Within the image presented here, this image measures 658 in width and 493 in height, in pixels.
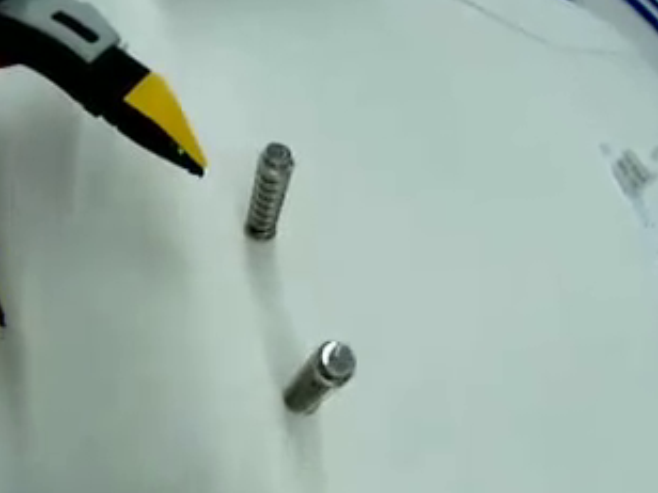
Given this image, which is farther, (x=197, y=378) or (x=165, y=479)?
(x=197, y=378)

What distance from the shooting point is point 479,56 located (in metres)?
0.417

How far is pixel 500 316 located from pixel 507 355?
2.3cm

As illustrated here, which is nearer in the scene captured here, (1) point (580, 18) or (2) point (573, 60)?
(2) point (573, 60)

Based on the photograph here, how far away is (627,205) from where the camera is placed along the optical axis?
362 millimetres

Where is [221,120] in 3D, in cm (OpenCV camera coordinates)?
(-6.4, -8.0, 26.8)

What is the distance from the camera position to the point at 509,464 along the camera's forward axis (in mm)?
197

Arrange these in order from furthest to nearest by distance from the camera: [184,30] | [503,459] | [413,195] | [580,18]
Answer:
[580,18]
[184,30]
[413,195]
[503,459]

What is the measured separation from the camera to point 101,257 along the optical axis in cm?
19.9

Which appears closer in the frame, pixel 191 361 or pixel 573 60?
pixel 191 361

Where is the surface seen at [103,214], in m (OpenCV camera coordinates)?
(-0.114, -0.020, 0.212)

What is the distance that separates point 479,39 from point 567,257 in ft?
0.917

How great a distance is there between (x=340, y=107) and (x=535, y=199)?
15.4 centimetres

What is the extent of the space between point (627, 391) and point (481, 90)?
10.64 inches

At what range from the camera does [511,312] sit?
0.811ft

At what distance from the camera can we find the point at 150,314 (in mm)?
190

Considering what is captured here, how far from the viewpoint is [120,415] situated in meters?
0.162

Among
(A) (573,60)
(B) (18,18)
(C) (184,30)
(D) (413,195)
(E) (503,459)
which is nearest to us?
(B) (18,18)

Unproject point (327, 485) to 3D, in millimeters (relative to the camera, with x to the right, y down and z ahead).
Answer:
(2, 99, 170)

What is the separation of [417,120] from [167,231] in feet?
0.648

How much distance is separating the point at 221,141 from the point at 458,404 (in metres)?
0.195

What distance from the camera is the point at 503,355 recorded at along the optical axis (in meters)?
0.230

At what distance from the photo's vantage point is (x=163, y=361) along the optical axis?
18.0 cm
